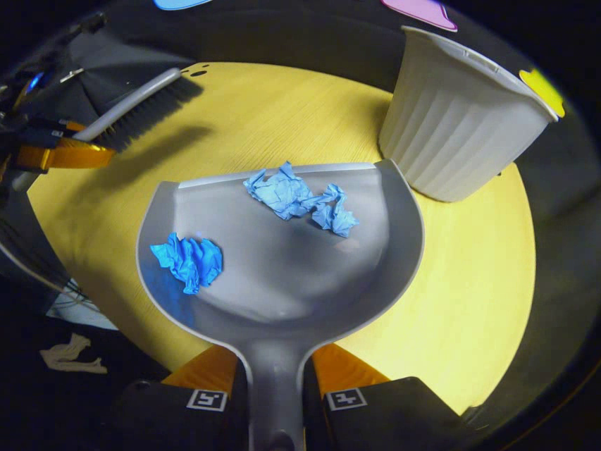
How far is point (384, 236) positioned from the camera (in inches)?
6.97

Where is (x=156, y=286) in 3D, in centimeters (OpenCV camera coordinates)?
(-9.7, 4.7, 12.6)

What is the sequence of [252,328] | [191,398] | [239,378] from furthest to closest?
[252,328] → [239,378] → [191,398]

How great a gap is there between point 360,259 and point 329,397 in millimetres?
123

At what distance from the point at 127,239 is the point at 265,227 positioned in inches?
6.60

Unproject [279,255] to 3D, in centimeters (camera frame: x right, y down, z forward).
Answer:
(-1.6, 2.7, 17.5)

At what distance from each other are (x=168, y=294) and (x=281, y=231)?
0.104m

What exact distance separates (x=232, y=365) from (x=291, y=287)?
0.083m

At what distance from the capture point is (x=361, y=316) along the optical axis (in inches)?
4.83

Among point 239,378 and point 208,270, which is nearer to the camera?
point 239,378

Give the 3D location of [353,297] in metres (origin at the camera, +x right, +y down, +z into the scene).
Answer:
(0.040, 0.058, 0.154)

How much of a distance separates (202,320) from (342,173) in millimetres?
173

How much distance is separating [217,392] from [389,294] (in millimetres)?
113

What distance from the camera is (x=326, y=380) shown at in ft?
0.254

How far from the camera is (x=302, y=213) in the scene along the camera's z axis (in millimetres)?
185

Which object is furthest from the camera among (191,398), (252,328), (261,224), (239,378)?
(261,224)

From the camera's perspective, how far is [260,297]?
15.9 cm

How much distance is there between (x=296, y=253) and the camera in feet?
0.577

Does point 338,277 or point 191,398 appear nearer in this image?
point 191,398

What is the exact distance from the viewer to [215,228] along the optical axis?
0.604 feet

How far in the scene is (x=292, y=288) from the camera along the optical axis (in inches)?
6.44

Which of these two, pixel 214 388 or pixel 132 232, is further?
pixel 132 232

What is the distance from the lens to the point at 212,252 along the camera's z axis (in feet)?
0.549
